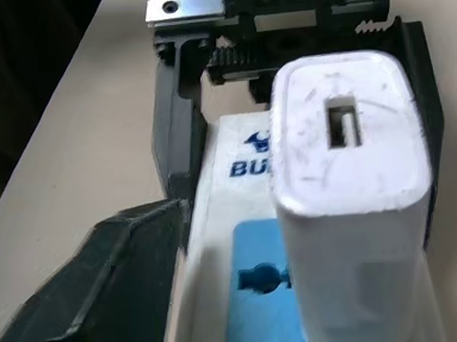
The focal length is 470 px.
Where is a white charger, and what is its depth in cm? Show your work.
Location: (351, 181)
Edges: (277, 211), (428, 196)
Size in the image = sqrt((428 - 277)^2 + (211 - 196)^2) = 152 px
Actual size ≈ 2.3 cm
Depth = focal length * actual size / size in the image = 470 * 2.3 / 152 = 7.1 cm
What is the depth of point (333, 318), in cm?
8.1
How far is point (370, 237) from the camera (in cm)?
7.5
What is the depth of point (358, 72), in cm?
9.1
